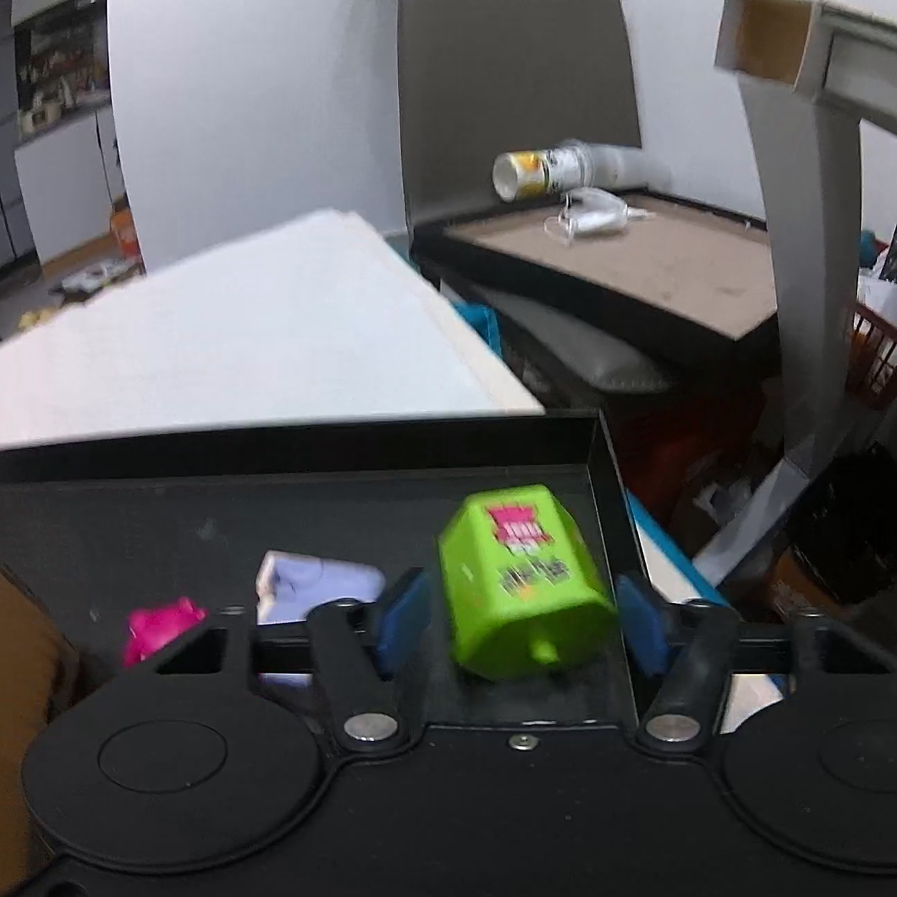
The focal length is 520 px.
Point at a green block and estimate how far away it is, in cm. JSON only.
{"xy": [520, 587], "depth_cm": 14.9}
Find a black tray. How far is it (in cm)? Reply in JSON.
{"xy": [303, 449], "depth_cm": 23.0}
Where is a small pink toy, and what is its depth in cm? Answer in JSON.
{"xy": [158, 625], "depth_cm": 14.5}
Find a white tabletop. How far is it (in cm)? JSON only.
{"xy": [234, 346], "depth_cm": 33.6}
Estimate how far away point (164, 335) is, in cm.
35.2
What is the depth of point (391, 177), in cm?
139.8
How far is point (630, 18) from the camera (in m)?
0.61
